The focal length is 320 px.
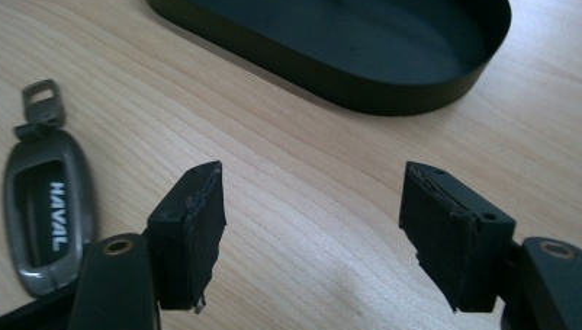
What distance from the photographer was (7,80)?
21.6cm

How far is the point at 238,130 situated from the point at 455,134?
0.441ft

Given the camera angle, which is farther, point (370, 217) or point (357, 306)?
point (370, 217)

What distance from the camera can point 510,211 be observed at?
0.173 m

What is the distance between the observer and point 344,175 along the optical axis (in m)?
0.183

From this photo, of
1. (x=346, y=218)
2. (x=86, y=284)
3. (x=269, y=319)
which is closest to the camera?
(x=86, y=284)

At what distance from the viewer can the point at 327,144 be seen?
192mm

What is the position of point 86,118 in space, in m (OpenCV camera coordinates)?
(-0.132, -0.030, 0.200)

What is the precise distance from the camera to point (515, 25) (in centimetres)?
24.7

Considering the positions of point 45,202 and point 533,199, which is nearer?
point 45,202

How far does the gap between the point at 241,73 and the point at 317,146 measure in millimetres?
78

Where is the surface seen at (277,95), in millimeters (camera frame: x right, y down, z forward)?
(-9, -46, 211)

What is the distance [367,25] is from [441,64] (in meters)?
0.063

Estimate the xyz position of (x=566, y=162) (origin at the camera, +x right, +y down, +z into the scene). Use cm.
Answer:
(16.3, -0.2, 18.8)

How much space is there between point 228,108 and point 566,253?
0.179m

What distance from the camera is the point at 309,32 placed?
0.240 meters

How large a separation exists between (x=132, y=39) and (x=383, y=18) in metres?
0.195

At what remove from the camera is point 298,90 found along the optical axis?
0.213 meters

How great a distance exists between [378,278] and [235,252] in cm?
7.2

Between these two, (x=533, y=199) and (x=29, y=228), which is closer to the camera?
(x=29, y=228)

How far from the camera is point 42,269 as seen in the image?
0.141 meters

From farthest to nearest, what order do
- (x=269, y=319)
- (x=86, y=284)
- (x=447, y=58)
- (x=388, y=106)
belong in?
(x=447, y=58)
(x=388, y=106)
(x=269, y=319)
(x=86, y=284)

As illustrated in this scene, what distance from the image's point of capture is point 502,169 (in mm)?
186
